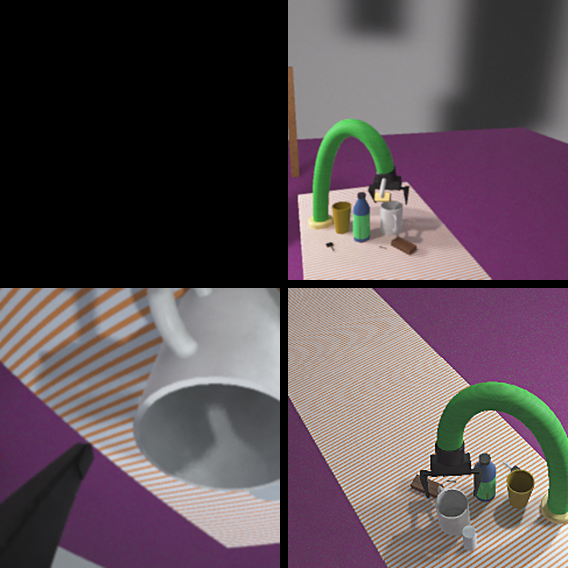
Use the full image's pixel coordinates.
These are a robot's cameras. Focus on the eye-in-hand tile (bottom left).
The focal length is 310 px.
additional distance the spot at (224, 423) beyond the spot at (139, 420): 6 centimetres.
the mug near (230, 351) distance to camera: 11 centimetres.
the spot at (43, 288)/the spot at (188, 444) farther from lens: The spot at (43, 288).
